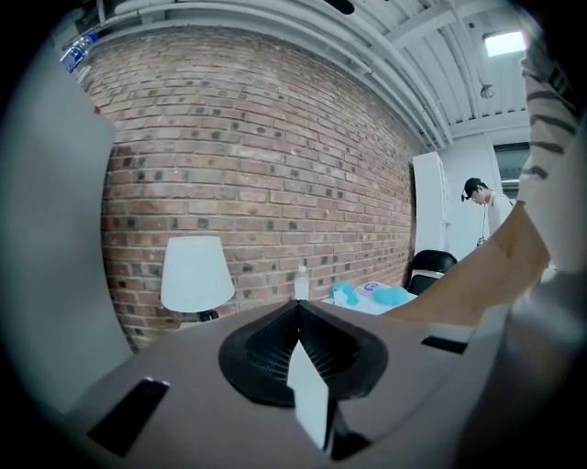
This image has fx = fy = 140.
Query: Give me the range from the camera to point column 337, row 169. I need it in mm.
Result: 701 mm
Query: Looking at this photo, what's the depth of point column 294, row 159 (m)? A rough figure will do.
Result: 0.59 m
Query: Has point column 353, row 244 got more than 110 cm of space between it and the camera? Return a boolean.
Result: False
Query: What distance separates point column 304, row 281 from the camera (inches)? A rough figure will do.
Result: 23 in
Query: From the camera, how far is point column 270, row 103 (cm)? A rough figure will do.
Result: 52 cm
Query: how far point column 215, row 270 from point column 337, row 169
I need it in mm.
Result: 723 mm
